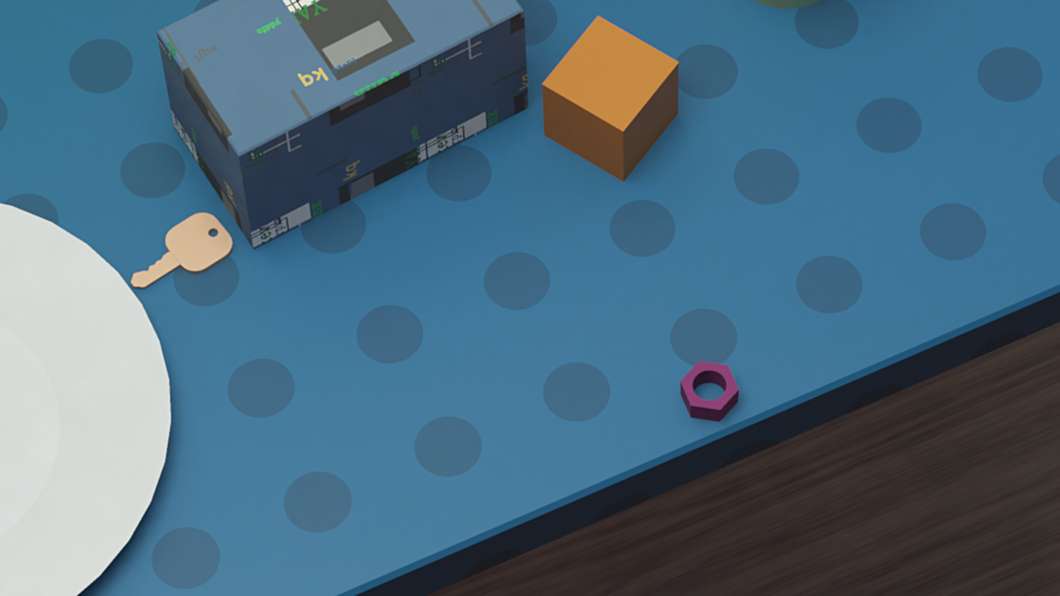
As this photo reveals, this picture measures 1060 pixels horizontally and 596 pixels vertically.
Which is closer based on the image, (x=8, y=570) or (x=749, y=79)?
(x=8, y=570)

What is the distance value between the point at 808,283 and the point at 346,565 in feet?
0.69

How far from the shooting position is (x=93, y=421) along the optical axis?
160.3cm

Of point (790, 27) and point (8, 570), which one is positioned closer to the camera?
point (8, 570)

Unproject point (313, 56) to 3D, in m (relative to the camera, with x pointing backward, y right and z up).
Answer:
(-1.606, -0.081, 0.091)

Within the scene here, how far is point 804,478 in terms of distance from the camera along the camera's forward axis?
228.4cm

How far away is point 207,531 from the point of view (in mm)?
1590

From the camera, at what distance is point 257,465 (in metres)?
1.60

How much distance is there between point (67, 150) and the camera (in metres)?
1.67

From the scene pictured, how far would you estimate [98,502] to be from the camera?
62.35 inches

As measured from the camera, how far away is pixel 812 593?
2.25 meters

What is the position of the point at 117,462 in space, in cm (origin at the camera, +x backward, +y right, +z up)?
(-159.2, -15.4, -6.1)

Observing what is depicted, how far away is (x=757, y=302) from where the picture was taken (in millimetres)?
1632

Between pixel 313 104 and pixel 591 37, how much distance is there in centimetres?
12.0

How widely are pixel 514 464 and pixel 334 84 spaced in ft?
0.52

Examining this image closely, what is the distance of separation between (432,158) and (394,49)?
0.07m
